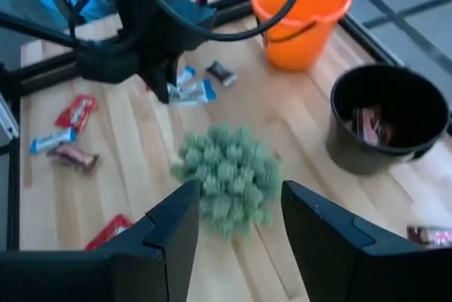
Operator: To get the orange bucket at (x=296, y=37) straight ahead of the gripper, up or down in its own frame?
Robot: up
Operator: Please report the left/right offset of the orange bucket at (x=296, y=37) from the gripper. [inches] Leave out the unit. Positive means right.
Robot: 4.4
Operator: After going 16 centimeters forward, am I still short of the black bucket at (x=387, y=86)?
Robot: yes
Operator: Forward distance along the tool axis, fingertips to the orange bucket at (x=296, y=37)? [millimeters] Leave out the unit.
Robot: 393
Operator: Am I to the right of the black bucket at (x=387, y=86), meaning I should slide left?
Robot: no
